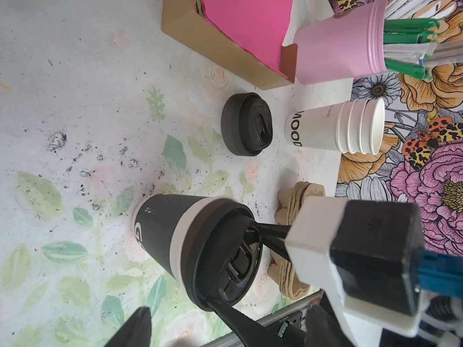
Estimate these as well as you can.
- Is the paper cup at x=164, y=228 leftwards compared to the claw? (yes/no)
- Yes
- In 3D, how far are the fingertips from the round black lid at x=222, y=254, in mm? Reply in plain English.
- Distance from the claw tips to the round black lid at x=222, y=254 is estimated at 82 mm.
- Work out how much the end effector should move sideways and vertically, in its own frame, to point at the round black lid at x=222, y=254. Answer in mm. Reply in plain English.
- Aligning the claw with the round black lid at x=222, y=254 in the end effector's frame takes 7 mm left and 33 mm down.
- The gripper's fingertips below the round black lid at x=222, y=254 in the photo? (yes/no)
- Yes.
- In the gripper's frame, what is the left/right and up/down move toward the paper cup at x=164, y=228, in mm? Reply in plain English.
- Aligning the claw with the paper cup at x=164, y=228 in the gripper's frame takes 59 mm left and 36 mm down.
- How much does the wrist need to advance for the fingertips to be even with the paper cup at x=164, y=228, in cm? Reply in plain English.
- Moving straight along its axis, the tool tip reaches the level of the paper cup at x=164, y=228 after 10.9 cm.
